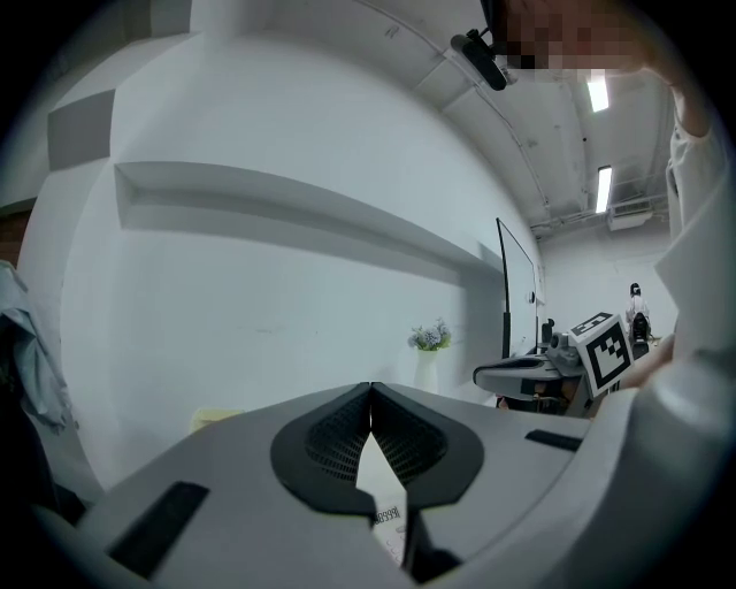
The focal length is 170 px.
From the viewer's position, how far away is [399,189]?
63.3 cm

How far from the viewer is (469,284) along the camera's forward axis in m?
1.15

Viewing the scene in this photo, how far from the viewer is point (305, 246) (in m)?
0.58

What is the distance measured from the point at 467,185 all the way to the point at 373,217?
960 mm

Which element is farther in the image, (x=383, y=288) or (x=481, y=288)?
(x=481, y=288)

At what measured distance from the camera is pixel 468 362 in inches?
41.77

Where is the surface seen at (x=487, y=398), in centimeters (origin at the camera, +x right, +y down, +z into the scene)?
(106.5, 93.5, 122.9)

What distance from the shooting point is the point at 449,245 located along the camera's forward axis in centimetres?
82.4

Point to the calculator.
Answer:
[391,515]

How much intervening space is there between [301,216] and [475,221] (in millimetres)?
1072

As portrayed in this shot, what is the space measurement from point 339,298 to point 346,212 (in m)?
0.32

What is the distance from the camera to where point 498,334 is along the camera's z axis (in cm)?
140.0

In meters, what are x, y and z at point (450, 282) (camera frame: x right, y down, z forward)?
(0.509, -0.073, 1.008)

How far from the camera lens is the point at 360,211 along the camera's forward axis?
22.97 inches

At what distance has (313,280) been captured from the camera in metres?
0.59

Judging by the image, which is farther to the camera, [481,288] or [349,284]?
[481,288]

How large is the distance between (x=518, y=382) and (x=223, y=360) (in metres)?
0.66
